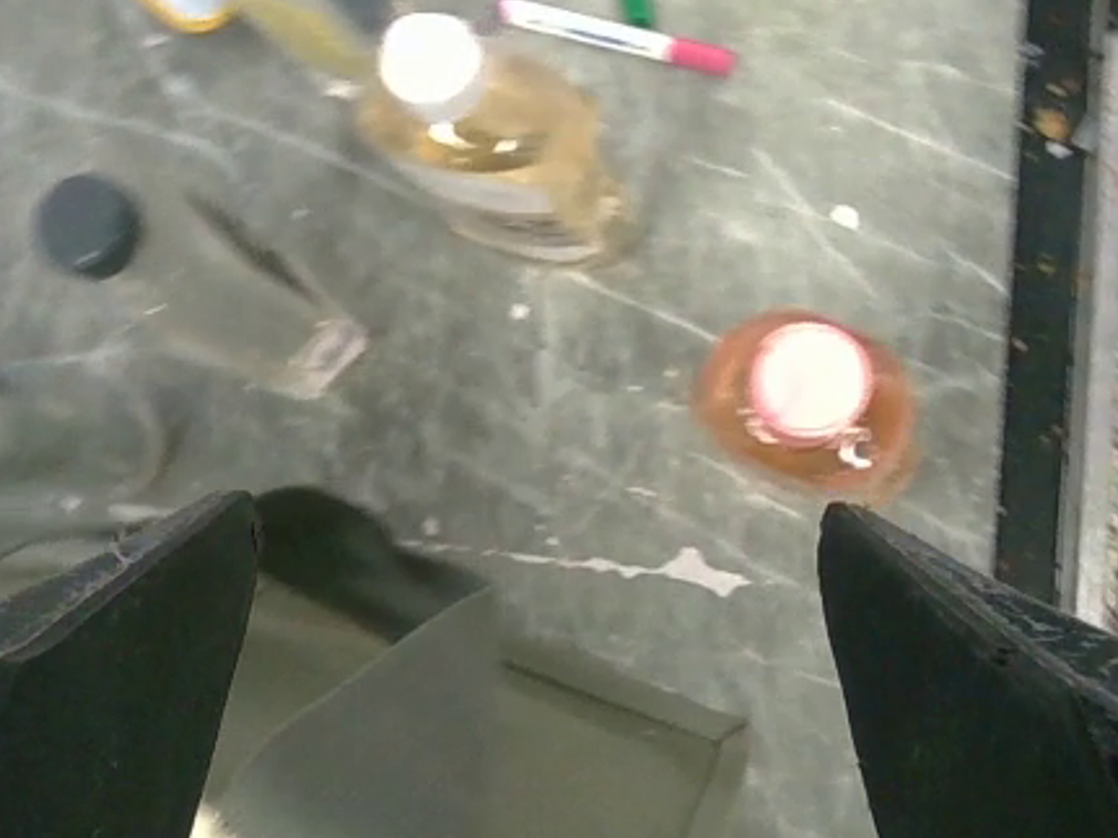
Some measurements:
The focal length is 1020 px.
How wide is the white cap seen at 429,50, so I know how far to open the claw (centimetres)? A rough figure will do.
3 cm

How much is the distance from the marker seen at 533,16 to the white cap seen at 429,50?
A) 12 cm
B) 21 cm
B

